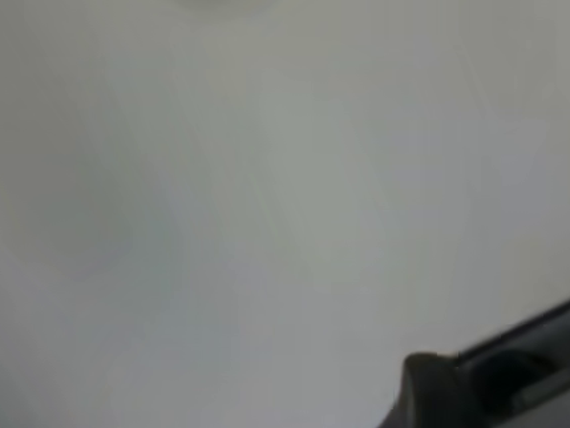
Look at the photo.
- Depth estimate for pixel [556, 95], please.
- Around 52.6 cm.
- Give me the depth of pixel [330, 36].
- Around 50.3 cm.
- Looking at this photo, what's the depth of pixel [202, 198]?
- Around 49.9 cm.
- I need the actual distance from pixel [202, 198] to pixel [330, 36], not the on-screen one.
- Around 12.7 cm.
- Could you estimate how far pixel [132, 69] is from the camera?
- Around 48.8 cm.
